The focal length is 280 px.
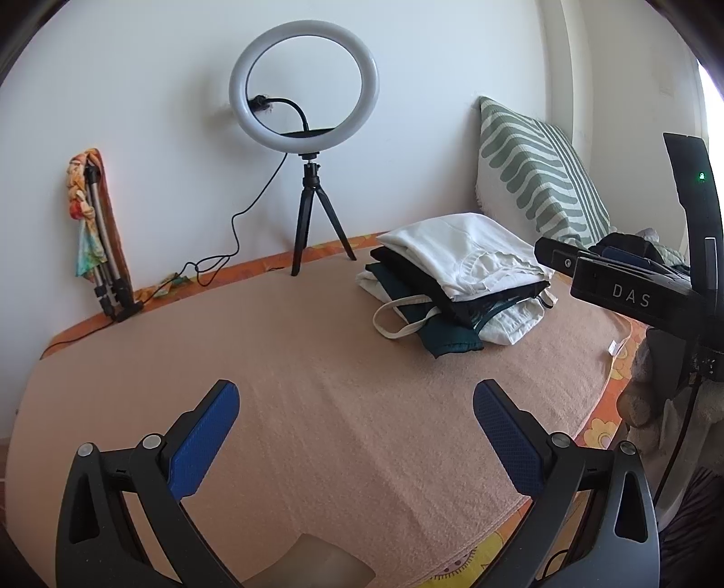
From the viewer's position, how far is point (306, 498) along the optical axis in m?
0.183

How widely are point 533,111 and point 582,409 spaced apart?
43.41 inches

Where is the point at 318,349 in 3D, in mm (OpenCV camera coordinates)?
(-47, 61, 338)

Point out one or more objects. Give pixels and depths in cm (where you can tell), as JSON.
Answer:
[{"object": "colourful cloth", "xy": [88, 245]}, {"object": "black tripod", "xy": [311, 181], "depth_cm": 47.0}, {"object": "peach blanket", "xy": [294, 385], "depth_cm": 29.0}]

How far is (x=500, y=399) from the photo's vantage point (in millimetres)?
83

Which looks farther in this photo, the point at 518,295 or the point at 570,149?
the point at 570,149

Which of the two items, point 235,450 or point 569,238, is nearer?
point 235,450

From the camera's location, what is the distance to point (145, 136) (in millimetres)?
338

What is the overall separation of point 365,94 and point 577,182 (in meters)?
0.862

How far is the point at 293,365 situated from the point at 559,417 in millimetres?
314

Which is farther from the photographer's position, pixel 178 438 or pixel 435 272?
pixel 435 272

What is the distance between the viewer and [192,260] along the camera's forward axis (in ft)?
1.680

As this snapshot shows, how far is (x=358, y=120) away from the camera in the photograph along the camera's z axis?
0.401m

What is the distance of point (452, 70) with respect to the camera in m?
0.543

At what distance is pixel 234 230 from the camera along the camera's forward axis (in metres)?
0.531

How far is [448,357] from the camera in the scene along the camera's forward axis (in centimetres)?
32.0

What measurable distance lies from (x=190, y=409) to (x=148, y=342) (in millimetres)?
183

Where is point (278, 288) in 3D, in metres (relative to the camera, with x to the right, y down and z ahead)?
(-0.134, -0.019, 0.466)
